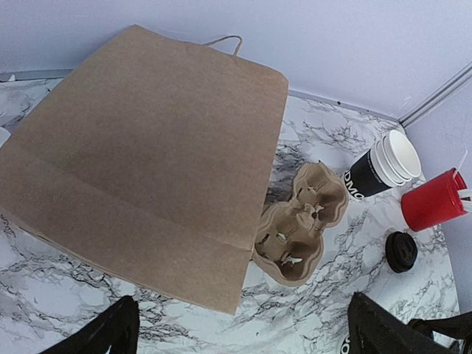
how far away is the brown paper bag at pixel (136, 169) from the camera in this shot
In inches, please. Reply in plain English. Somewhere near 8.2 inches.
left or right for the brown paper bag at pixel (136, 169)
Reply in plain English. It's left for the brown paper bag at pixel (136, 169).
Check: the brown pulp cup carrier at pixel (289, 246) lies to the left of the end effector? nope
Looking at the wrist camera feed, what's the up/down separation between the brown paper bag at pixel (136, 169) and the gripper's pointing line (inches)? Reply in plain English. You need 0.4 inches up.
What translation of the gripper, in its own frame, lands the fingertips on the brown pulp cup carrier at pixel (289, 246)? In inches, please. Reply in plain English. The fingertips will meet the brown pulp cup carrier at pixel (289, 246) after a gripper-frame move of 2.8 inches right, 5.9 inches down and 8.8 inches forward.
